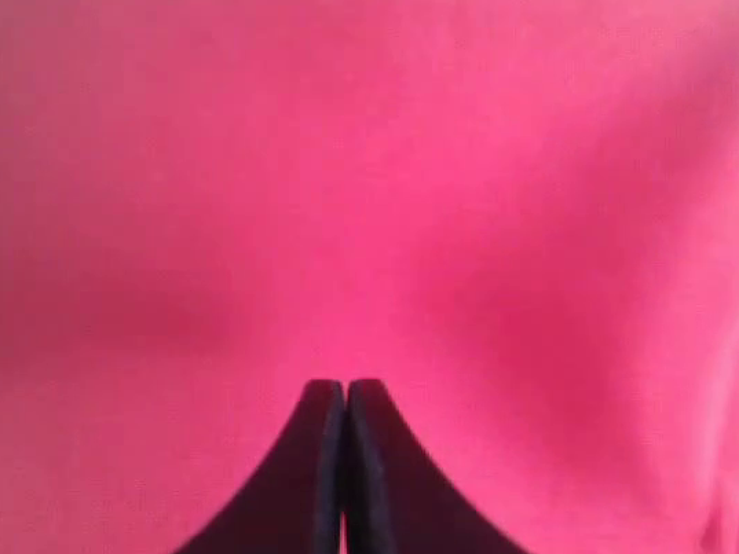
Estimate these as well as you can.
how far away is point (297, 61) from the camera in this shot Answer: 165 millimeters
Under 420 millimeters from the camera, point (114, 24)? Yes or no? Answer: yes
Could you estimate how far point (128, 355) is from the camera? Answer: 171 millimeters
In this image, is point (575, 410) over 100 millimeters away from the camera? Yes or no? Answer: yes
